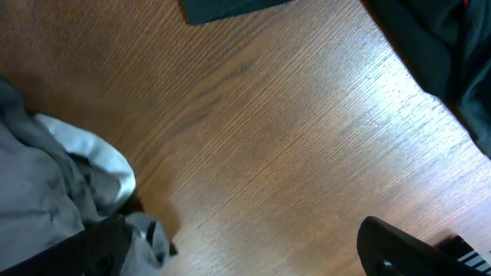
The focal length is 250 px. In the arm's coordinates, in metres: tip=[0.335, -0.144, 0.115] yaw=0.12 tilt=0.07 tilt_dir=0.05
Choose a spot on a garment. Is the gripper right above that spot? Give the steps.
Garment: at (205, 11)
Going straight down, the gripper lands at: (233, 116)
Gap right in the image ≈ -0.019 m
Gap up in the image ≈ 0.079 m
Image right, in the arm's axes = (cos(yaw), sin(yaw)) = (cos(0.12), sin(0.12)) = (0.993, 0.120)
Image up, in the arm's axes = (-sin(yaw), cos(yaw)) = (-0.120, 0.993)
Move = gap right × image right + gap up × image up = -0.019 × (0.993, 0.120) + 0.079 × (-0.120, 0.993) = (-0.028, 0.076) m
Goal = tip + move = (0.335, -0.144) + (-0.028, 0.076) = (0.307, -0.068) m
Length of the move = √((-0.028)² + 0.076²) = 0.081 m
Lined up (within 0.02 m)? 0.081 ≥ 0.02, so no
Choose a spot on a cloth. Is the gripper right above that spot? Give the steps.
Cloth: at (437, 30)
Going straight down, the gripper lands at: (233, 116)
Gap right in the image ≈ 0.142 m
Gap up in the image ≈ 0.067 m
Image right, in the arm's axes = (cos(yaw), sin(yaw)) = (cos(0.12), sin(0.12)) = (0.993, 0.120)
Image up, in the arm's axes = (-sin(yaw), cos(yaw)) = (-0.120, 0.993)
Move = gap right × image right + gap up × image up = 0.142 × (0.993, 0.120) + 0.067 × (-0.120, 0.993) = (0.133, 0.084) m
Goal = tip + move = (0.335, -0.144) + (0.133, 0.084) = (0.468, -0.060) m
Length of the move = √(0.133² + 0.084²) = 0.157 m
Lined up (within 0.02 m)? 0.157 ≥ 0.02, so no
